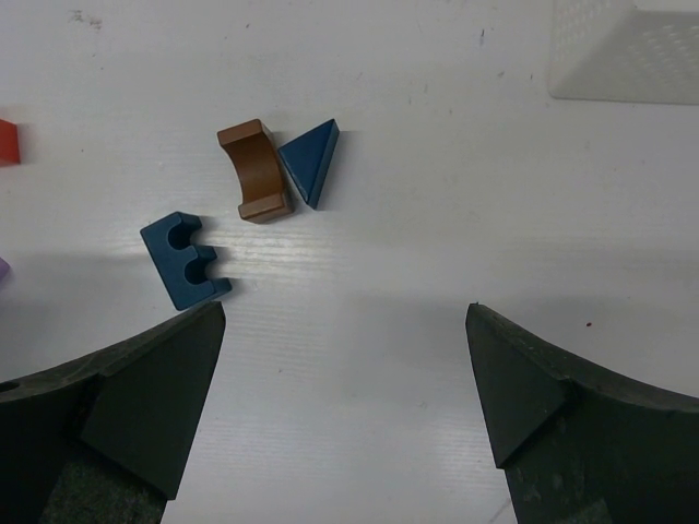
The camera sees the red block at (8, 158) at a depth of 30.1 centimeters.
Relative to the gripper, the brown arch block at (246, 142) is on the left.
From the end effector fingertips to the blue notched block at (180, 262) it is 16.4 centimeters.
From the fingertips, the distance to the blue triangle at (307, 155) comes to 14.6 centimeters.
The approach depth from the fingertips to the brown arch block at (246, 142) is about 15.2 centimeters.
